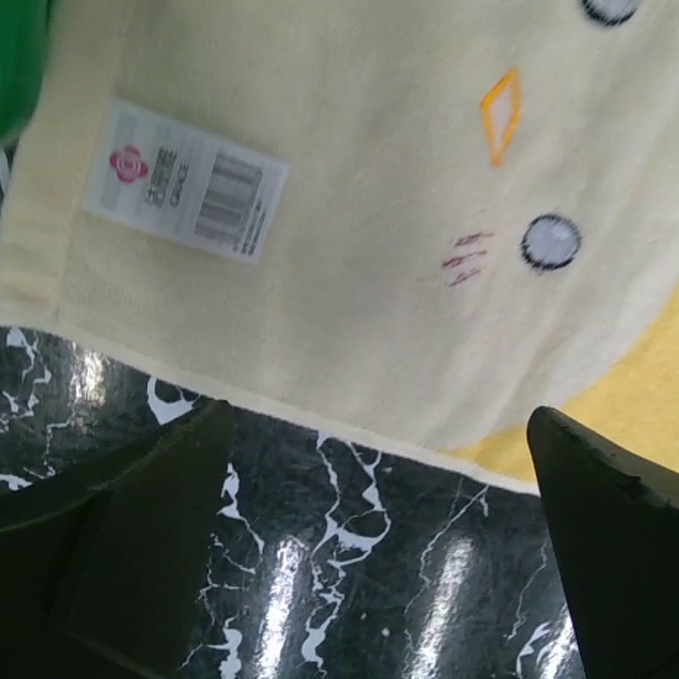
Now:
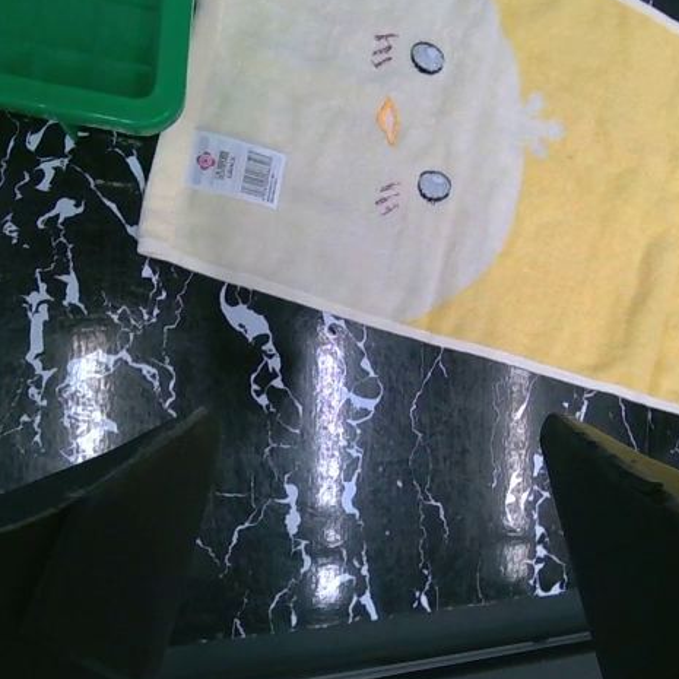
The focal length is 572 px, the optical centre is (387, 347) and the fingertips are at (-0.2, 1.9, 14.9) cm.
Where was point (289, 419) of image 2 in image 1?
[243, 556]
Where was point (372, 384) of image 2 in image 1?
[375, 520]
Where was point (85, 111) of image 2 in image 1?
out of view
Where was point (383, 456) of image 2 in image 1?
[370, 603]
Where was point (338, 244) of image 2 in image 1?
[358, 330]
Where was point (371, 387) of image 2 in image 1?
[373, 523]
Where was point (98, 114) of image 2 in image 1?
out of view
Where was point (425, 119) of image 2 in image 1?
[570, 117]
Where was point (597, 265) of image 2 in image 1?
out of view
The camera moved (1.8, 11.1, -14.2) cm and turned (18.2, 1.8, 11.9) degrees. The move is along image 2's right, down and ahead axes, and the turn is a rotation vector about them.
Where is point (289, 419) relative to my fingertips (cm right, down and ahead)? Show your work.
Same point in image 1: (243, 556)
Lens distortion: small
With the camera's turn undone = (243, 556) rotated by (-18.2, -1.8, -11.9) degrees = (270, 836)
Shift in y = 836 - 419 = 417 px
Pixels from centre = 836 - 347 = 489 px
Depth = (focal length * move down - pixels from centre * move ahead) / shift = (572 * 11.1 - 489 * (-14.2)) / 417 = (6349.2 - (-6943.8)) / 417 = 13293 / 417 = 31.9 cm
Right of the camera = (x - centre x) * depth / focal length = (289 - 387) * 31.9 / 572 = -5.5 cm
Down from the camera = (y - centre y) * depth / focal length = (419 - 347) * 31.9 / 572 = 4.0 cm
From the fingertips = (right, down, depth) - fingertips = (-5.5, 4.0, 31.9) - (-0.2, 1.9, 14.9) = (-5.3, 2.1, 17.0) cm
Would closing now pinch that exact spot? no
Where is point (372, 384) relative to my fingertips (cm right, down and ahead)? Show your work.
Same point in image 1: (375, 520)
Lens distortion: small
With the camera's turn undone = (375, 520) rotated by (-18.2, -1.8, -11.9) degrees = (417, 747)
Shift in y = 747 - 384 = 363 px
Pixels from centre = 747 - 347 = 400 px
Depth = (focal length * move down - pixels from centre * move ahead) / shift = (572 * 11.1 - 400 * (-14.2)) / 363 = (6349.2 - (-5680)) / 363 = 12029.2 / 363 = 33.1 cm
Right of the camera = (x - centre x) * depth / focal length = (372 - 387) * 33.1 / 572 = -0.9 cm
Down from the camera = (y - centre y) * depth / focal length = (384 - 347) * 33.1 / 572 = 2.1 cm
From the fingertips = (right, down, depth) - fingertips = (-0.9, 2.1, 33.1) - (-0.2, 1.9, 14.9) = (-0.7, 0.2, 18.2) cm
Would closing now pinch that exact spot? no
